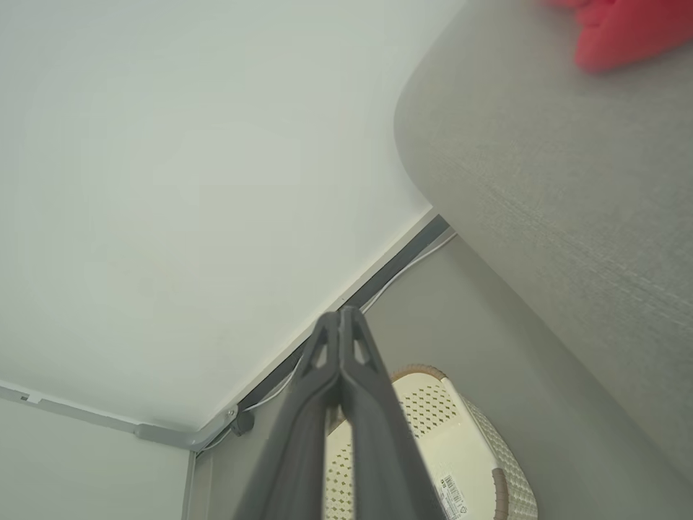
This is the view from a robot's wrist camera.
Query: Find the distance between pixel [574, 144] and the camera. Measure in inches. Round it.
Result: 8 inches
Query: Is the camera more than 30 inches away from pixel [121, 189]? Write 1 for yes and 0 for no.
Result: 0
Query: how far pixel [574, 144] from pixel [657, 44]
Measure in inches. Round it.
Result: 2 inches
Query: Length of the straight line joining pixel [395, 289] and pixel [43, 104]? Measure in inches. Round it.
Result: 29 inches
